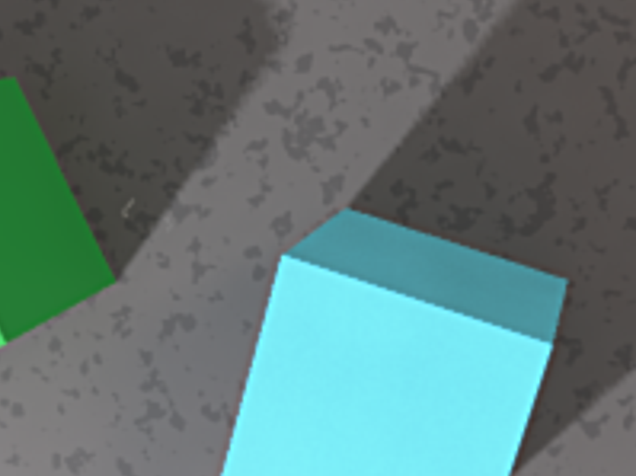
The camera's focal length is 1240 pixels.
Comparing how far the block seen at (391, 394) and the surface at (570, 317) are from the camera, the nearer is the block seen at (391, 394).
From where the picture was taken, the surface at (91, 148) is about 22 cm away.
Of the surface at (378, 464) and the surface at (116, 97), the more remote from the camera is the surface at (116, 97).
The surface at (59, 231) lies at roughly 22 cm from the camera.
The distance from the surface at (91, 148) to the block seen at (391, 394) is 8 cm.
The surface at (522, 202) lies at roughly 21 cm from the camera.
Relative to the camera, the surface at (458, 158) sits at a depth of 21 cm.
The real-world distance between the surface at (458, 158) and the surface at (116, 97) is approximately 6 cm.
